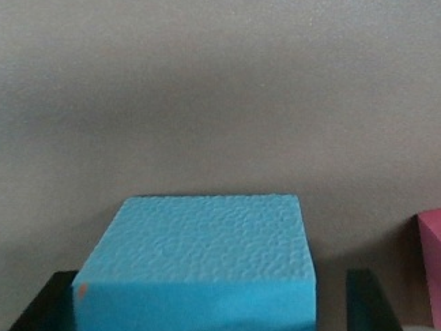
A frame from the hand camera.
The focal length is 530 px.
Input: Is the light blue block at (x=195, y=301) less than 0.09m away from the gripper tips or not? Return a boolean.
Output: true
